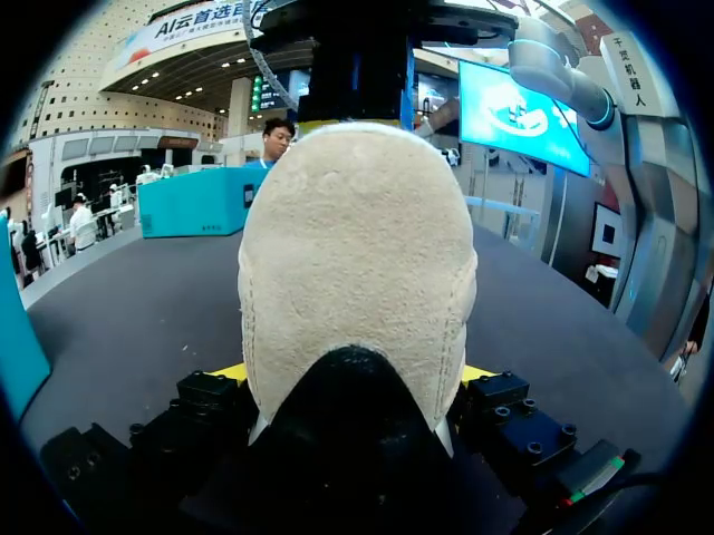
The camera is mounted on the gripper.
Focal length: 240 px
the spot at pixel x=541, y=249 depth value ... 144 cm
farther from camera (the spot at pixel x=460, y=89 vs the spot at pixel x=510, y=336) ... the spot at pixel x=460, y=89
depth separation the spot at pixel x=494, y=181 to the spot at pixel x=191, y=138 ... 147 cm
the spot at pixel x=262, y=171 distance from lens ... 54 cm
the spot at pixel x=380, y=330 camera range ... 6 cm
